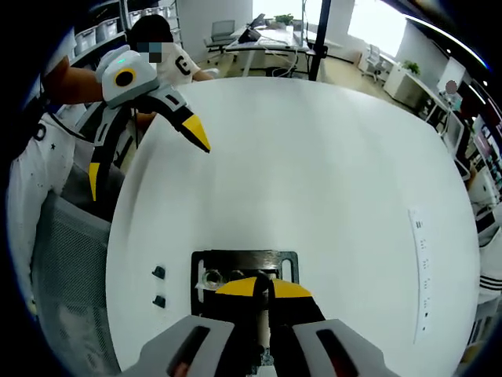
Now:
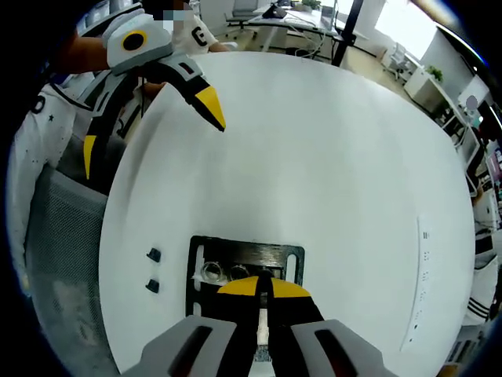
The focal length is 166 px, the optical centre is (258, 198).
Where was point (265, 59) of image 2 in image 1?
[244, 83]
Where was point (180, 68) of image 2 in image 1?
[167, 100]
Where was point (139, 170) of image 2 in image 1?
[138, 195]
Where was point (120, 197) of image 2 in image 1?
[123, 221]
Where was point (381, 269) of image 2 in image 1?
[377, 263]
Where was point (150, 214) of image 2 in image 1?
[152, 235]
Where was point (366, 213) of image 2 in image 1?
[354, 212]
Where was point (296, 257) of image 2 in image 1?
[290, 261]
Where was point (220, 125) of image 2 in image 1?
[205, 148]
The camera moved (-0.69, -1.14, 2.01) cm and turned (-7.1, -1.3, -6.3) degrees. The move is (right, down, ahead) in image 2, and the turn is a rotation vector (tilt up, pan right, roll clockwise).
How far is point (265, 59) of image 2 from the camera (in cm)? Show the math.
Match in image 1: (244, 83)
Lens distortion: too large to triangulate
Depth ≈ 33.2 cm
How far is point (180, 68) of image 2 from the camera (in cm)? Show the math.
Match in image 1: (167, 100)
Lens distortion: too large to triangulate
Depth ≈ 11.2 cm
